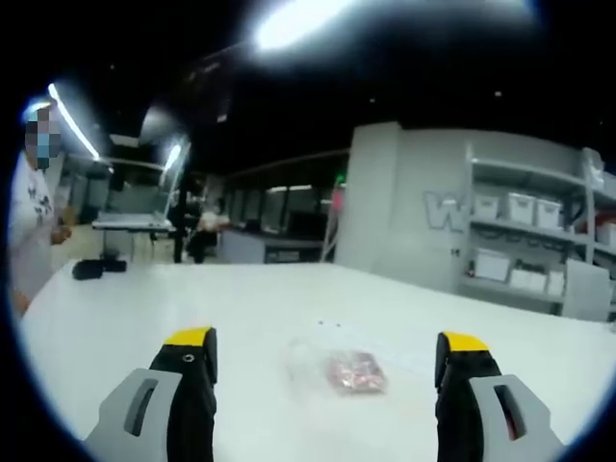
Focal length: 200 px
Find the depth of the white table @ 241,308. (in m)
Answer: 0.375 m.
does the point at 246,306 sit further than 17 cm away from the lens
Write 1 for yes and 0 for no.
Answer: 1
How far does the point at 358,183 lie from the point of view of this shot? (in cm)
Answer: 272.4 cm.
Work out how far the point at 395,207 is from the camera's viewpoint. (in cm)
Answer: 249.5 cm.
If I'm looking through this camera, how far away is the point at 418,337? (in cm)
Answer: 34.6 cm.
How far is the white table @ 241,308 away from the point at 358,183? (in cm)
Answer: 261.5 cm.
